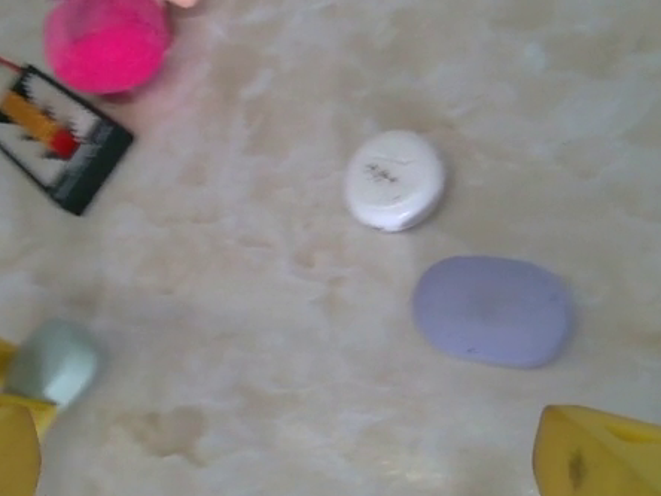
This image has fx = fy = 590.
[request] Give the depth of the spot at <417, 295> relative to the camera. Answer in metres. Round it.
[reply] 0.25 metres or so.
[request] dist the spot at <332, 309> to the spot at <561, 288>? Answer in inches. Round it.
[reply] It comes to 4 inches.
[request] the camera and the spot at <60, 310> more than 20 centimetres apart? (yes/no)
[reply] yes
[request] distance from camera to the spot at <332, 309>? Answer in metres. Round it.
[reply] The depth is 0.29 metres.
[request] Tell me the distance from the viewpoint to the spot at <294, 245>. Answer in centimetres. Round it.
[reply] Estimated at 31 centimetres.
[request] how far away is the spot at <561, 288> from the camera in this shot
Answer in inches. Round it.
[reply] Depth: 9 inches.
